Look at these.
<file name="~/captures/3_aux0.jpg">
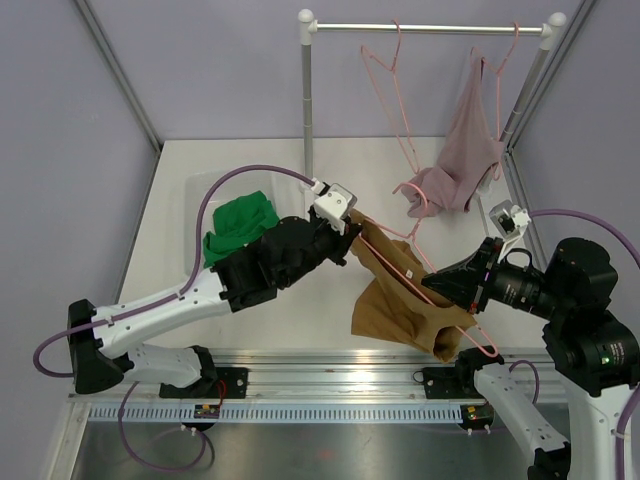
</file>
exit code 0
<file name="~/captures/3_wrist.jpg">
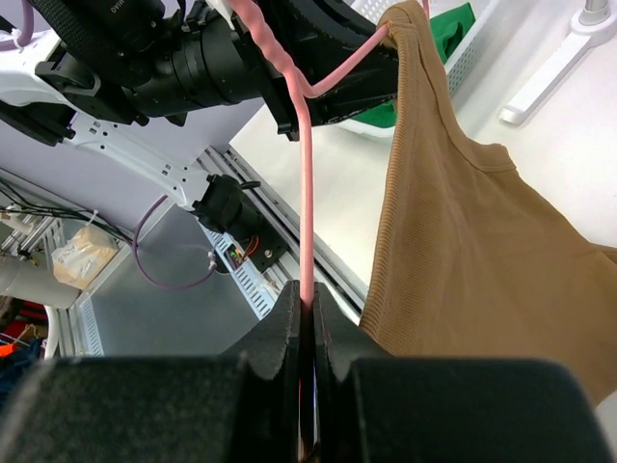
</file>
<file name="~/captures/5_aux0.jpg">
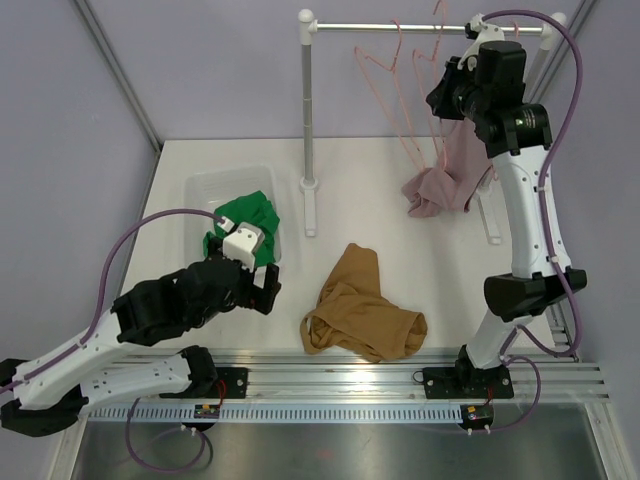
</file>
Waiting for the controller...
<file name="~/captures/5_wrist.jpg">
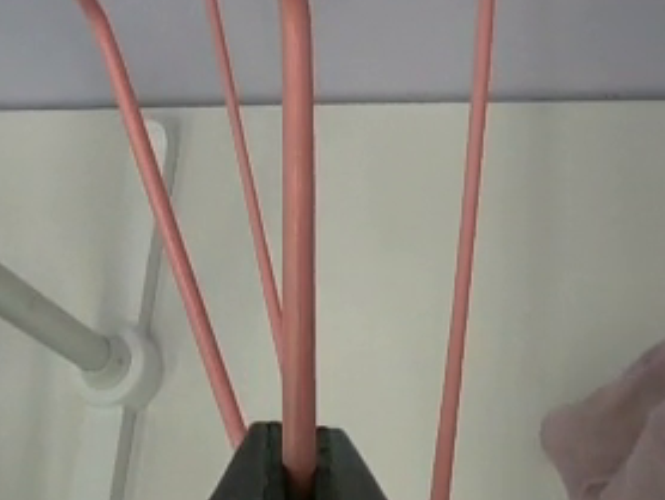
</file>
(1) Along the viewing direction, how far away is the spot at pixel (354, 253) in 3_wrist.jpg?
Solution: 590 mm
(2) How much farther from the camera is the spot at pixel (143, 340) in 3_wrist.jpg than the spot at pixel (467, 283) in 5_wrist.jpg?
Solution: 161 mm
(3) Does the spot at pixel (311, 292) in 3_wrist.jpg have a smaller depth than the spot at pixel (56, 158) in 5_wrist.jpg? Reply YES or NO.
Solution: YES
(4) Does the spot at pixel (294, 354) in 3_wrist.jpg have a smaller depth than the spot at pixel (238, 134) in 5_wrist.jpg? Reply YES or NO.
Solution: YES
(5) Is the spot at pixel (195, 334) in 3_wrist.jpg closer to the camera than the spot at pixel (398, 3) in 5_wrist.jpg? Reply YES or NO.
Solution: NO
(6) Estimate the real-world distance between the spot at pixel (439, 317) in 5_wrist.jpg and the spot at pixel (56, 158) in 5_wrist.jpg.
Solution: 326 mm
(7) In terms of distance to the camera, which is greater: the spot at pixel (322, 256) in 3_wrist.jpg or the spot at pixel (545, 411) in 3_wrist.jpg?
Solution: the spot at pixel (322, 256) in 3_wrist.jpg
